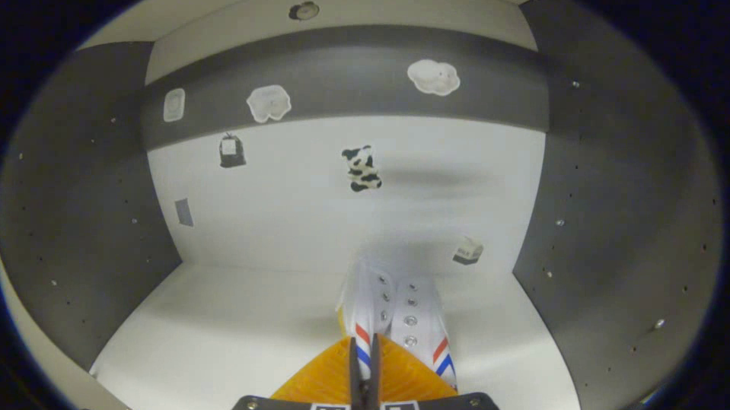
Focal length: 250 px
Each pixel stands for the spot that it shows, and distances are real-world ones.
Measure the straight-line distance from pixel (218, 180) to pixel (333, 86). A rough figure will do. 173 millimeters
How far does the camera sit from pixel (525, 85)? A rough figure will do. 188 millimeters, roughly.
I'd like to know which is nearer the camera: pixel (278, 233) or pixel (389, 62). Pixel (389, 62) sits closer.
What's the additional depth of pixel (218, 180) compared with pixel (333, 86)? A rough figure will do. Around 38 millimeters deeper.
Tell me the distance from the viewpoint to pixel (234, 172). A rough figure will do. 243 millimeters from the camera.
